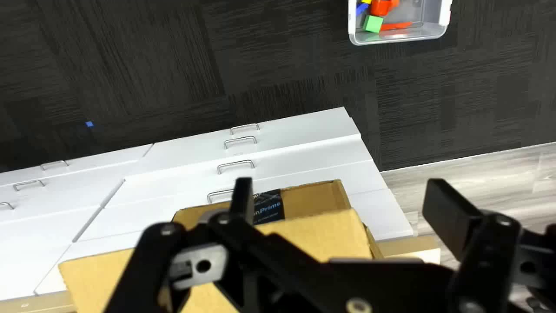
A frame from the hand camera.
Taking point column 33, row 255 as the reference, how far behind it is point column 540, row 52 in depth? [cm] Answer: roughly 48.7 cm
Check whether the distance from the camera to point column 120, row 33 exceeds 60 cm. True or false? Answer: true
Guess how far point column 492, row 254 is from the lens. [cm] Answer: roughly 9.1 cm
